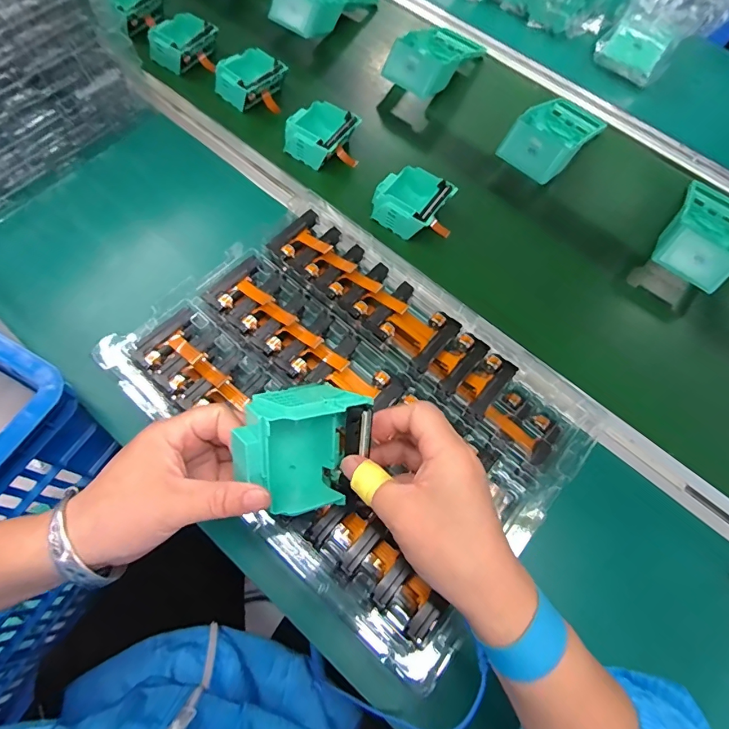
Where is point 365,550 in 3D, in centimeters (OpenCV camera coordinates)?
(0.1, 14.3, 33.0)

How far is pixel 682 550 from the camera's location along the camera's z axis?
43.1cm

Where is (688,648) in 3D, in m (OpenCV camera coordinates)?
(0.301, 0.263, 0.400)

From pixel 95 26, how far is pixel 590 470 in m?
0.76

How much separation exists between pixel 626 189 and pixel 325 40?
509 millimetres

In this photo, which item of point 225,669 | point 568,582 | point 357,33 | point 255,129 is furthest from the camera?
point 357,33

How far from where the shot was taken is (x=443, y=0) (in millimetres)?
775

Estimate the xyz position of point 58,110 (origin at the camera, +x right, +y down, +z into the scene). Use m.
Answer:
(-0.338, -0.281, 0.476)

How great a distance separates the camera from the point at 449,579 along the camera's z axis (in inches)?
8.55

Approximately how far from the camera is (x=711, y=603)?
0.39 metres

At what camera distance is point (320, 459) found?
29.1cm

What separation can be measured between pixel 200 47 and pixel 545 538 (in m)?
0.81

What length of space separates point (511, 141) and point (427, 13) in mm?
394

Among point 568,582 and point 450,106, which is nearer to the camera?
point 568,582

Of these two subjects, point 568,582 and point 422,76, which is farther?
point 422,76

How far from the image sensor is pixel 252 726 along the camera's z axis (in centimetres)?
27.9

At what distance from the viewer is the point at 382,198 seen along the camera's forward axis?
498 mm

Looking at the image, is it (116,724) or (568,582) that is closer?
(116,724)

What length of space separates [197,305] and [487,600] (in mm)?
341

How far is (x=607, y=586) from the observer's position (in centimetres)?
48.4

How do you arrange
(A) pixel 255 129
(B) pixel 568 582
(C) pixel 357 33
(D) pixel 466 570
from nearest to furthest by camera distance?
1. (D) pixel 466 570
2. (B) pixel 568 582
3. (A) pixel 255 129
4. (C) pixel 357 33

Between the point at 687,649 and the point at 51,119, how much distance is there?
844mm

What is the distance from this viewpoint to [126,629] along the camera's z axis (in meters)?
0.49
